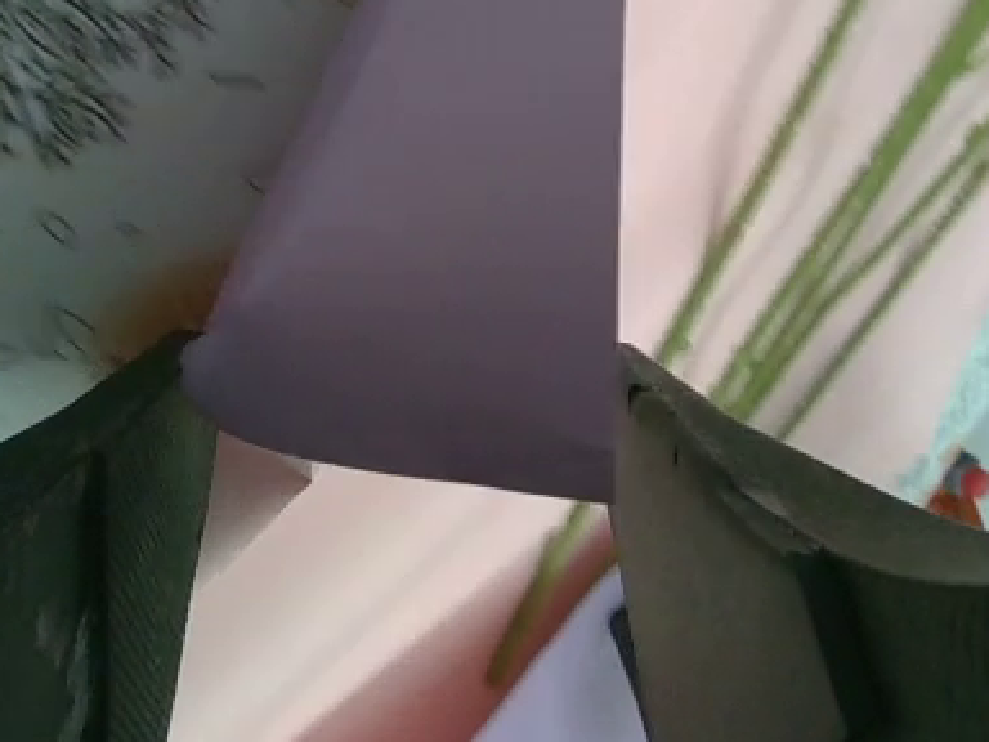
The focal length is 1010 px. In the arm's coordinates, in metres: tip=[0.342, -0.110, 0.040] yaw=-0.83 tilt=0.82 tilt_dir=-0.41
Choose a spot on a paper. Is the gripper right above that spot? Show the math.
Paper: at (457, 202)
Spot straight below the gripper: (402, 355)
Error right in the image ≈ 0.005 m
Error up in the image ≈ 0.026 m
Image right, in the arm's axes = (cos(yaw), sin(yaw)) = (cos(-0.83), sin(-0.83)) = (0.675, -0.738)
Image up, in the arm's axes = (-sin(yaw), cos(yaw)) = (0.738, 0.675)
Move = error right * image right + error up * image up = 0.005 * (0.675, -0.738) + 0.026 * (0.738, 0.675) = (0.023, 0.014) m
New position = tip + move = (0.342, -0.110) + (0.023, 0.014) = (0.365, -0.096) m
Length of the move = sqrt(0.023^2 + 0.014^2) = 0.027 m
Lined up (within 0.02 m)? 0.027 >= 0.02, so no
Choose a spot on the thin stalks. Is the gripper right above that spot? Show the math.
Thin stalks: at (913, 114)
Spot straight below the gripper: (402, 355)
Error right in the image ≈ 0.259 m
Error up in the image ≈ -0.057 m (measured parallel to the ground, though from here the point appears above the landing spot)
Image right, in the arm's axes = (cos(yaw), sin(yaw)) = (cos(-0.83), sin(-0.83)) = (0.675, -0.738)
Image up, in the arm's axes = (-sin(yaw), cos(yaw)) = (0.738, 0.675)
Move = error right * image right + error up * image up = 0.259 * (0.675, -0.738) + (-0.057) * (0.738, 0.675) = (0.133, -0.230) m
New position = tip + move = (0.342, -0.110) + (0.133, -0.230) = (0.475, -0.340) m
Length of the move = sqrt(0.133^2 + (-0.230)^2) = 0.266 m
Lined up (within 0.02 m)? 0.266 >= 0.02, so no
